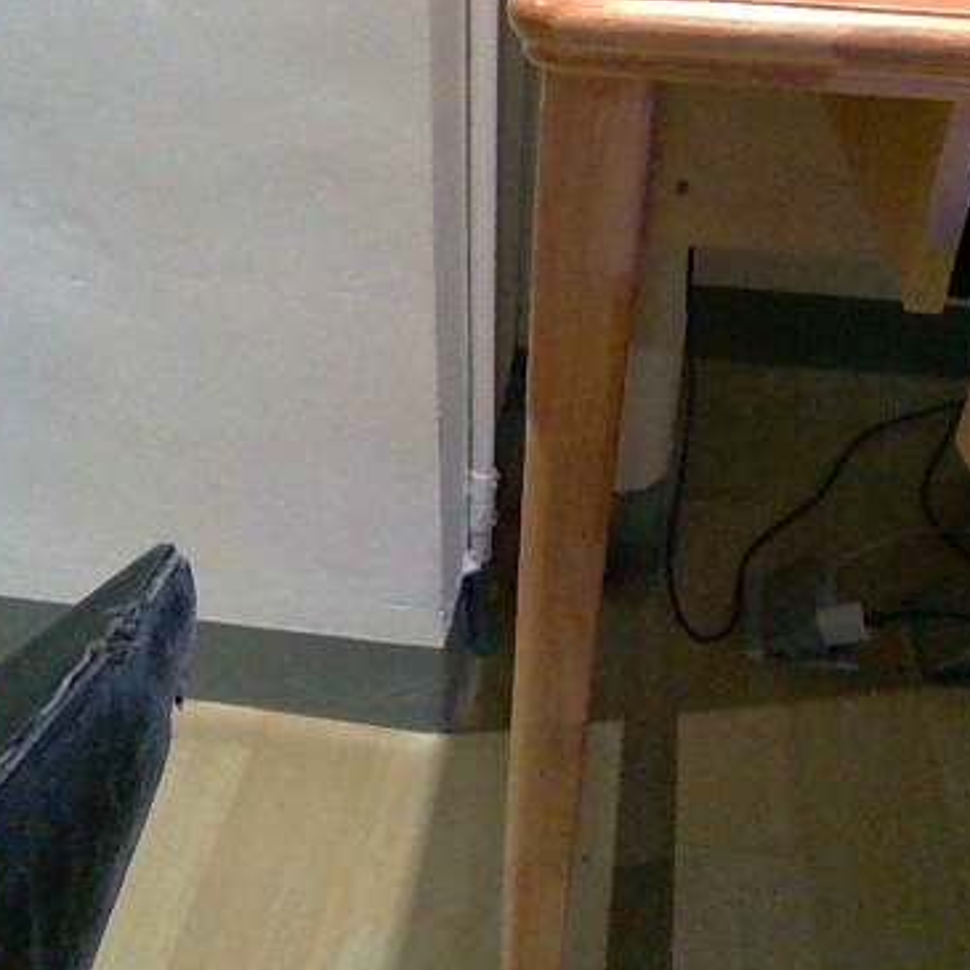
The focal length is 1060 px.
Along the approach axis only, how far from the fingertips to the desk leg? (in millimetres) No need to be exact.
Answer: approx. 274 mm
